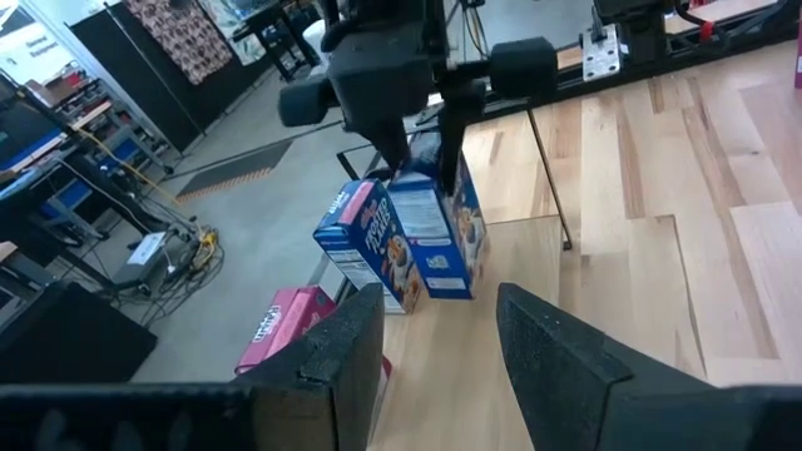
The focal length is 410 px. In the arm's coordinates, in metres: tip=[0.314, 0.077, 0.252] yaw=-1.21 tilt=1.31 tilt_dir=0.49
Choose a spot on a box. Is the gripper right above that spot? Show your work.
Box: at (360, 238)
Going straight down, the gripper lands: below the image
Error right in the image: about -0.103 m
Error up in the image: about 0.200 m
Image right, in the arm's axes = (cos(yaw), sin(yaw)) = (cos(-1.21), sin(-1.21)) = (0.353, -0.936)
Image up, in the arm's axes = (-sin(yaw), cos(yaw)) = (0.936, 0.353)
Move = error right * image right + error up * image up = -0.103 * (0.353, -0.936) + 0.200 * (0.936, 0.353) = (0.151, 0.167) m
Target = tip + move = (0.314, 0.077) + (0.151, 0.167) = (0.465, 0.244) m
Distance to move = sqrt(0.151^2 + 0.167^2) = 0.225 m
Lined up (within 0.02 m)? 0.225 >= 0.02, so no
